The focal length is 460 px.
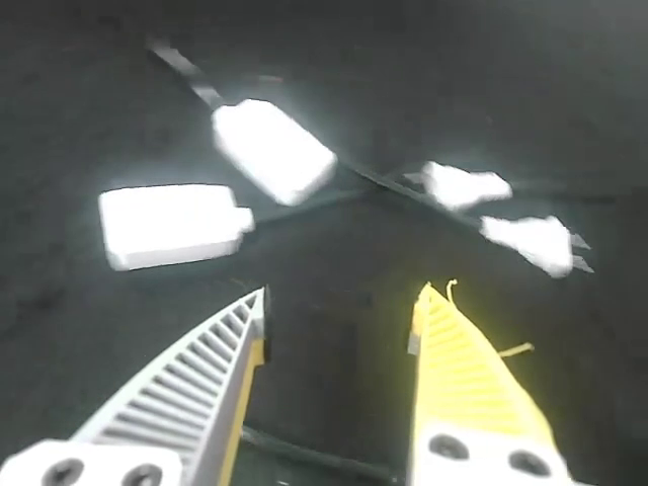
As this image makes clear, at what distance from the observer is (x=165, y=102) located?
23.0 centimetres

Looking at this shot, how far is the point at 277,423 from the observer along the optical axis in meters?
0.176

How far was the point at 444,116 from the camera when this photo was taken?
10.28 inches

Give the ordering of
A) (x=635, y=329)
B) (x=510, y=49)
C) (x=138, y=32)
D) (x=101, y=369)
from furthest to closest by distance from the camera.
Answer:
(x=510, y=49) > (x=138, y=32) > (x=635, y=329) > (x=101, y=369)

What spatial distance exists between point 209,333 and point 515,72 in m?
0.269

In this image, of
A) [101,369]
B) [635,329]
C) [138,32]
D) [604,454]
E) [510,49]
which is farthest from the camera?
[510,49]

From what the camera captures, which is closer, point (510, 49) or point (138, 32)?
point (138, 32)

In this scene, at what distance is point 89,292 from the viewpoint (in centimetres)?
18.4

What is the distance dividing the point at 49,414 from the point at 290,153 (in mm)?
139

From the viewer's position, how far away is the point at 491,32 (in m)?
0.301

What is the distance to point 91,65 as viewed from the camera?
0.761 feet

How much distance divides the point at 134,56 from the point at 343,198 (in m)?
0.132

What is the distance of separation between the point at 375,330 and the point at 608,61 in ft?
0.845

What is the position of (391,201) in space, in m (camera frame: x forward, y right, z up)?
(0.230, 0.039, 0.017)

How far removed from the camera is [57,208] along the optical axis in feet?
0.643

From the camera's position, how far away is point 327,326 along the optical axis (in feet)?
0.645

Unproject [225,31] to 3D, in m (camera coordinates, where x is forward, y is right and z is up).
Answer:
(0.260, -0.049, 0.115)

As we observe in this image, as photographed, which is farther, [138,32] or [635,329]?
[138,32]

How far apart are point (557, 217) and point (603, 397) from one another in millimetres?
91

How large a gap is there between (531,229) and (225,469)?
19.1cm

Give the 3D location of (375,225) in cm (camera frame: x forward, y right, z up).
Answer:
(22.2, 3.0, 0.5)

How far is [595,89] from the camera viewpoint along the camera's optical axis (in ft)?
0.964

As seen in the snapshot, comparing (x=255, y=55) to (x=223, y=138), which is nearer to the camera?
(x=223, y=138)
